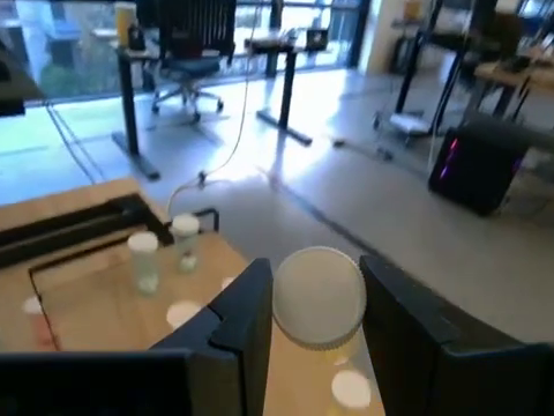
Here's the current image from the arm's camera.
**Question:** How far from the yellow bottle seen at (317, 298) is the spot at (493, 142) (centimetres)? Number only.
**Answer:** 278

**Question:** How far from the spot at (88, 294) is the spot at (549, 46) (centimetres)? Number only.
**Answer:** 364

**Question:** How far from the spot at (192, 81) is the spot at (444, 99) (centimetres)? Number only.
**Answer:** 234

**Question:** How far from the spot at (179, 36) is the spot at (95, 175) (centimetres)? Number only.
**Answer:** 106

